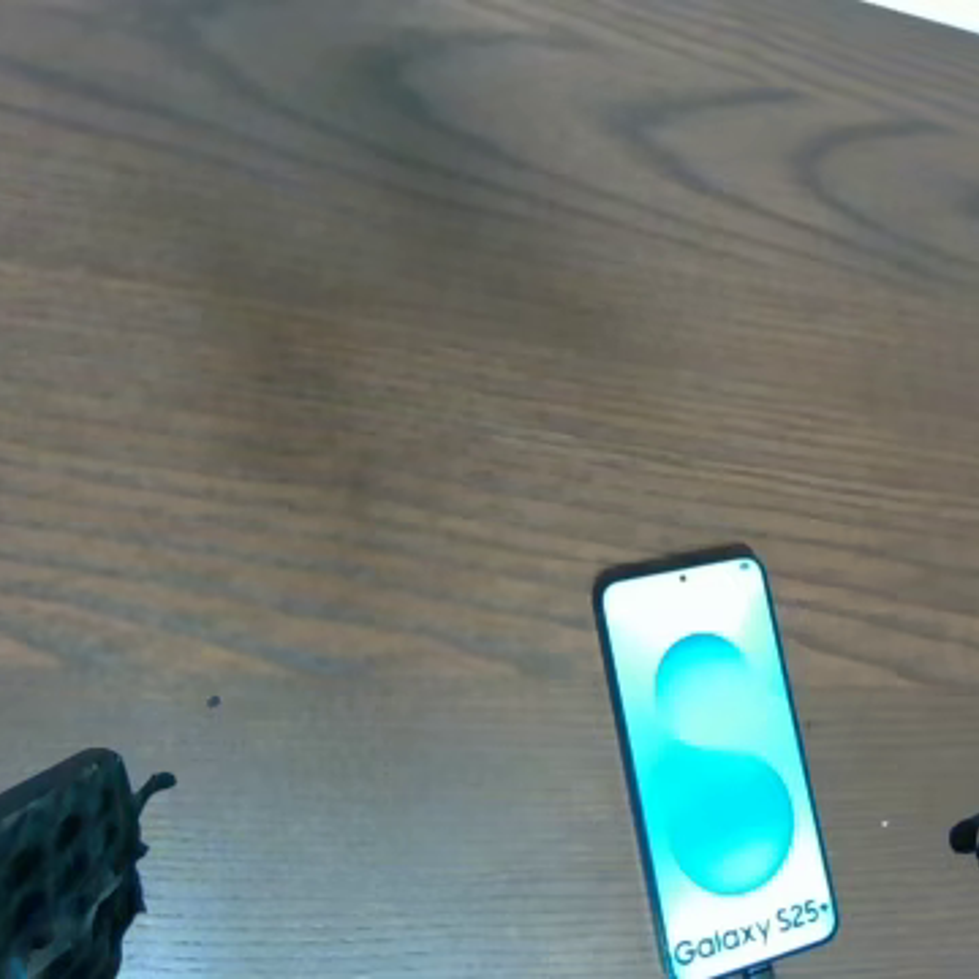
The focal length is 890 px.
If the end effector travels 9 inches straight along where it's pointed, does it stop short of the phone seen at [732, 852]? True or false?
false
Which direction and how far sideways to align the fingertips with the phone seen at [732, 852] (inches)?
right by 2.7 inches
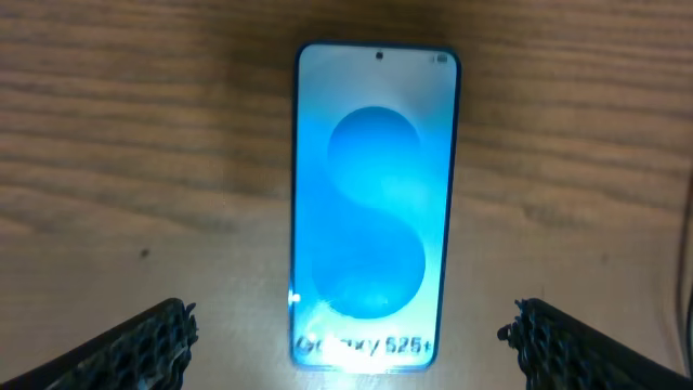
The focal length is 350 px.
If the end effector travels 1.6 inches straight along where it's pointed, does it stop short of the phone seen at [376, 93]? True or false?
true
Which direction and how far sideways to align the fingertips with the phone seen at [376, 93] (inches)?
right by 0.5 inches
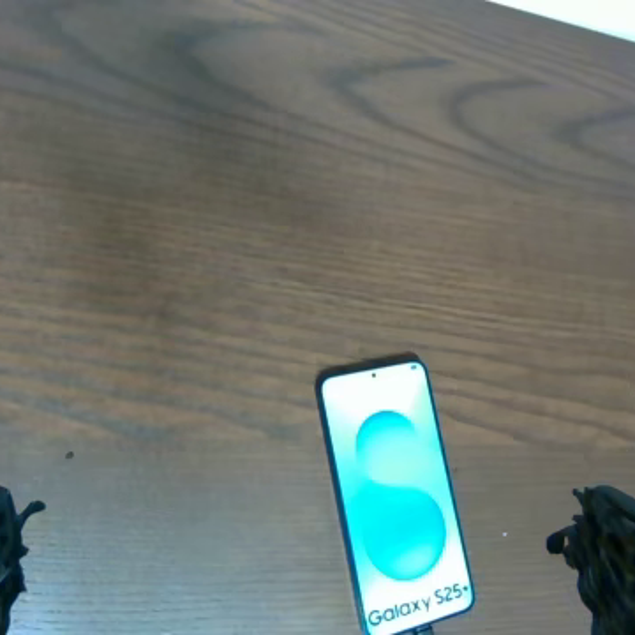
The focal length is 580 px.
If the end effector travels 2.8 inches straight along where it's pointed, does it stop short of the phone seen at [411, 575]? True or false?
true
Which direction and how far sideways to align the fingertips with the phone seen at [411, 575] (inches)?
right by 2.8 inches
